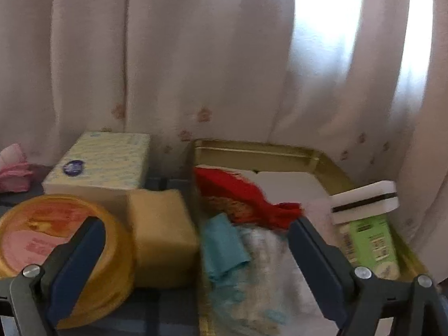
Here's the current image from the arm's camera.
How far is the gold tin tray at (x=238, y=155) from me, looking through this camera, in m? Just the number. 0.343
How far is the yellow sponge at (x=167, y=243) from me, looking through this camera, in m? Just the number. 0.149
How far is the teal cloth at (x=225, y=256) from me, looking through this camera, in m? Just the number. 0.165
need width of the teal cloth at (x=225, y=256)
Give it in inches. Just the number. 1.3
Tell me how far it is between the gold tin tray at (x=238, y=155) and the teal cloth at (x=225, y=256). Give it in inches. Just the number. 7.6
